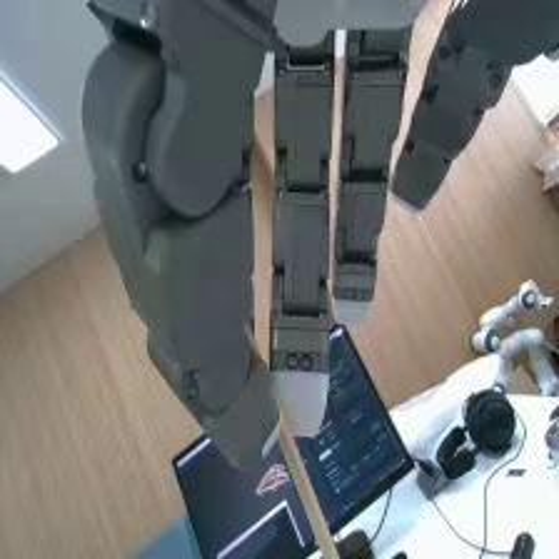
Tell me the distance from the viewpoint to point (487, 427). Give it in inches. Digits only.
32.4
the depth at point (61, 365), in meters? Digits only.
2.484
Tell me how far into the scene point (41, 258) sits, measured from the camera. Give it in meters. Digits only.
2.554
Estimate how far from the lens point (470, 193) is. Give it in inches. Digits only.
107.9
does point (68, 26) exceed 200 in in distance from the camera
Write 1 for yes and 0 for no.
0
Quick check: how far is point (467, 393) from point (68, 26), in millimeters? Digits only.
2080
